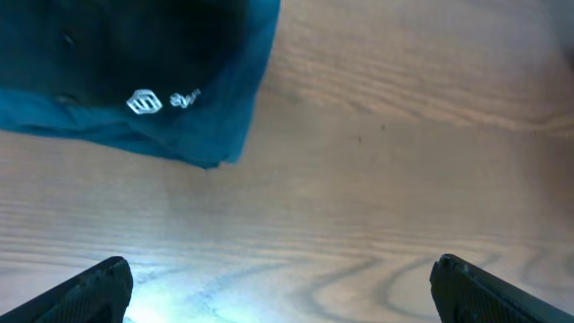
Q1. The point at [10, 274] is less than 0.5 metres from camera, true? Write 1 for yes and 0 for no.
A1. 1

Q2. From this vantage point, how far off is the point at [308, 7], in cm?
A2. Somewhere near 39.5 centimetres.

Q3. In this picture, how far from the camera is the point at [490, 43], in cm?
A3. Roughly 48.9 centimetres.

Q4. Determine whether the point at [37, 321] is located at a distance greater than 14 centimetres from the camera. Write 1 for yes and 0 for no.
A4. 0

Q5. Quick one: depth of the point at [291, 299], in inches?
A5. 13.6 inches.

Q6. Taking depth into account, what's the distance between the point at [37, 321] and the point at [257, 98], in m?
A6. They're about 0.316 metres apart.

